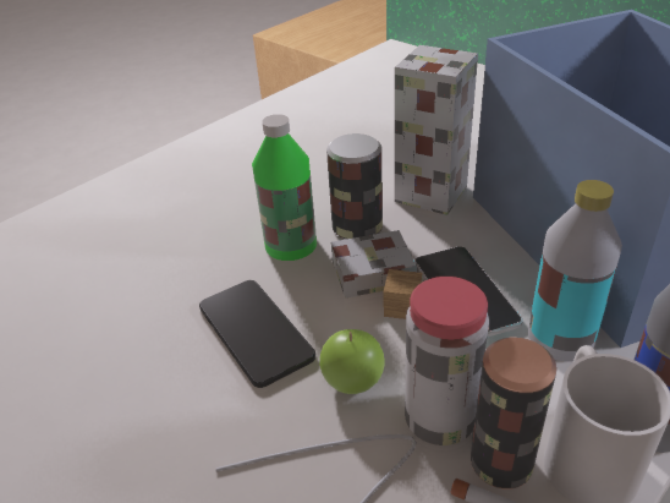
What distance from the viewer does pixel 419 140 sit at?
0.80 meters

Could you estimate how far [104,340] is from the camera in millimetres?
704

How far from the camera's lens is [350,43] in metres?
2.23

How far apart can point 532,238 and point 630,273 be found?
16.0 cm

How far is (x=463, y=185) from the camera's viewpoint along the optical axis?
88.3 cm

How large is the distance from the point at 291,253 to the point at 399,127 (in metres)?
0.21

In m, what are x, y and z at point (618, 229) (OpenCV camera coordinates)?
(0.269, -0.021, 0.612)

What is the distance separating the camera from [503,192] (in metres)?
0.80

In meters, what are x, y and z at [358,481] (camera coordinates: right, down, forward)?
(0.021, 0.198, 0.554)

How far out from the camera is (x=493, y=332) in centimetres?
67.3

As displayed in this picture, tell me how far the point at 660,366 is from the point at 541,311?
138mm

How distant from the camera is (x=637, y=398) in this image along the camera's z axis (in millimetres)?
522

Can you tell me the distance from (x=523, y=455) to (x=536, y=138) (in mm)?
350

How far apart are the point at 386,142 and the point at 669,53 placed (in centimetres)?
40.9

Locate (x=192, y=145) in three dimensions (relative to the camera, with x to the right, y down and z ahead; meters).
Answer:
(-0.231, -0.172, 1.040)

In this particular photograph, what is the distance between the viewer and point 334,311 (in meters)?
0.72

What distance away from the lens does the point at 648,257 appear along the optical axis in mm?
583
